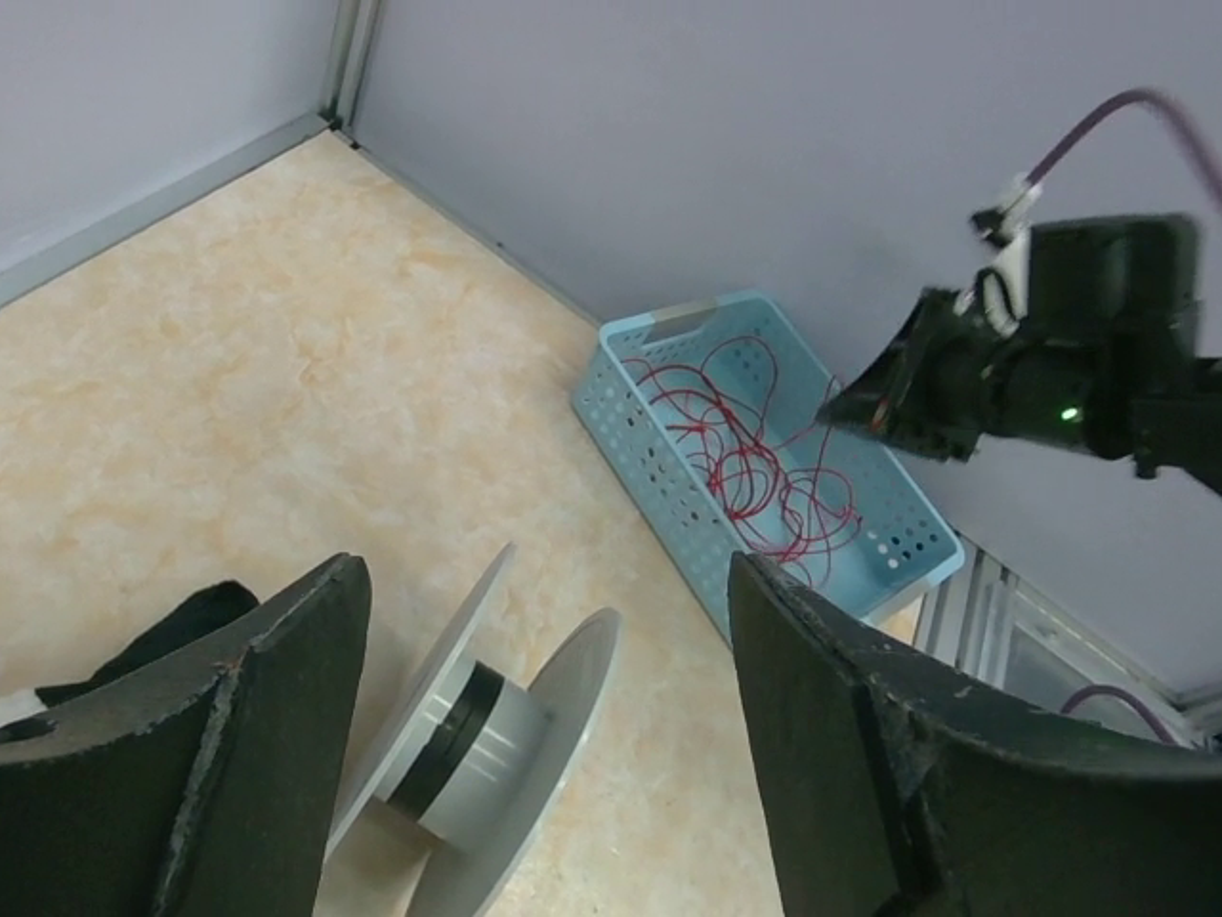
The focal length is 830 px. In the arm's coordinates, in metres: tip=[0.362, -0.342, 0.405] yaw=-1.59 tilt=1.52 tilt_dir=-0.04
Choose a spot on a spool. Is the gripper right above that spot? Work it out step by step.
Spool: at (468, 763)
Where the gripper would land: (298, 902)
Offset right in the picture ≈ 0.053 m
Offset up in the picture ≈ 0.040 m
Picture right, in the arm's axes = (cos(yaw), sin(yaw)) = (cos(-1.59), sin(-1.59)) = (-0.019, -1.000)
Picture up, in the arm's axes = (-sin(yaw), cos(yaw)) = (1.000, -0.019)
Move = offset right · picture right + offset up · picture up = 0.053 · (-0.019, -1.000) + 0.040 · (1.000, -0.019) = (0.039, -0.054) m
New position = tip + move = (0.362, -0.342) + (0.039, -0.054) = (0.401, -0.396) m
Length of the move = √(0.039² + (-0.054)²) = 0.067 m
Lined up (within 0.02 m)? 0.067 ≥ 0.02, so no
